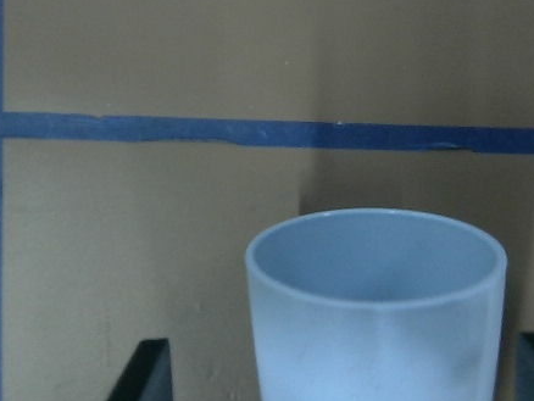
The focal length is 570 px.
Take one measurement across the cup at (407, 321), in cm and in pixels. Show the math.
Physical size ≈ 7.2 cm
Edges: (252, 321), (500, 321)
Size in pixels = 500 - 252 = 248 px
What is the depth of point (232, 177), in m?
0.216
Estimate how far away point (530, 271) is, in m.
0.224
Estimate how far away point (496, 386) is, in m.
0.227
